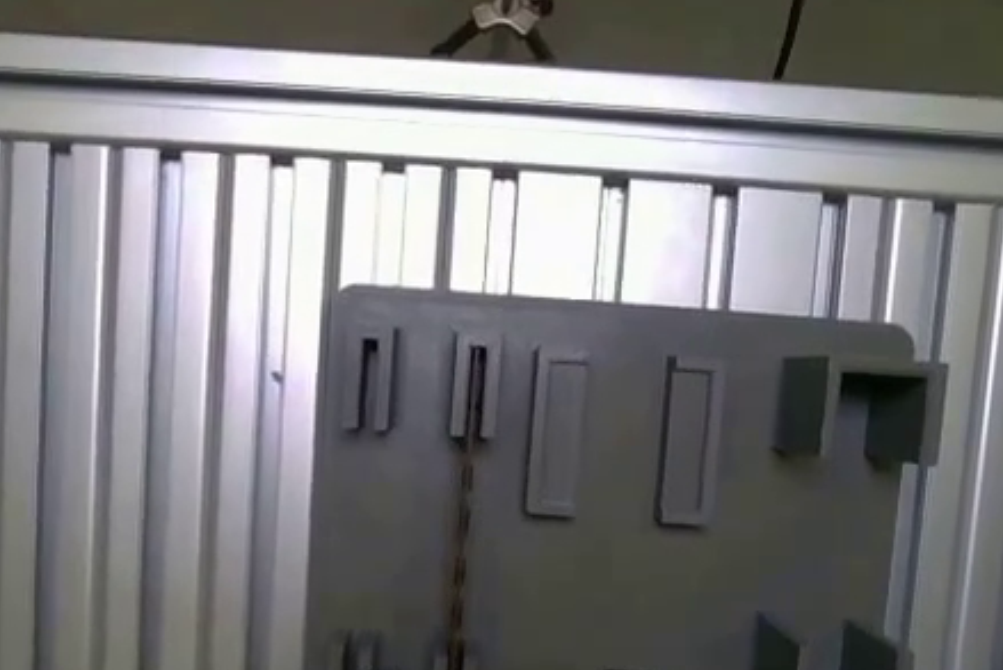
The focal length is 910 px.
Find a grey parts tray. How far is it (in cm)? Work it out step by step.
Location: (686, 474)
Opposite edges: (312, 577), (882, 615)
Apparent span = √((882 − 312)² + (615 − 577)²) = 571 px
Actual span ≈ 20.6 cm
Depth = focal length × actual span / apparent span = 910 × 20.6 / 571 = 32.8 cm
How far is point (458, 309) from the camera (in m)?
0.31
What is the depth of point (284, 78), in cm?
31.4
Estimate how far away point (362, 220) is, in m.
0.32
